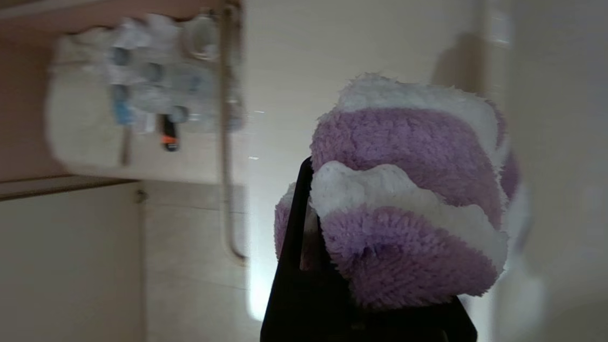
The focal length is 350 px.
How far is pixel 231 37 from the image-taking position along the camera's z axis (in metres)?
0.424

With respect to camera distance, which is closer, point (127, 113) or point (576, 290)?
point (576, 290)

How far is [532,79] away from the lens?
0.952ft

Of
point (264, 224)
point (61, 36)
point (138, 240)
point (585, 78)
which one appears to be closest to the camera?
point (585, 78)

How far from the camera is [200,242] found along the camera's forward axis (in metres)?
1.423

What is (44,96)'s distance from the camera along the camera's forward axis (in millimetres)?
1136

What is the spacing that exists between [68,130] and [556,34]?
1.109m

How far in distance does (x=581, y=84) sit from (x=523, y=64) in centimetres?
5.6

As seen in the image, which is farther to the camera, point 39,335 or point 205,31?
point 39,335

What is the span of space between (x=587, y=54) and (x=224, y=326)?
1.431 metres

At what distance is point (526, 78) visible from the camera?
29.0cm

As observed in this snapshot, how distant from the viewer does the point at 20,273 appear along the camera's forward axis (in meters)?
1.089

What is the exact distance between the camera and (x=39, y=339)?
1142 mm

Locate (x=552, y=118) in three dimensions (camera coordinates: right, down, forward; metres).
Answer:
(0.212, -0.045, 0.295)

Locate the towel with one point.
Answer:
[407,196]

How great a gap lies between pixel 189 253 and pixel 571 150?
139.3 cm

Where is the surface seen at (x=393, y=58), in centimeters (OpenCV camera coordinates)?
(8.1, -10.2, 31.9)

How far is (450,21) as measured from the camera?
30.0 cm
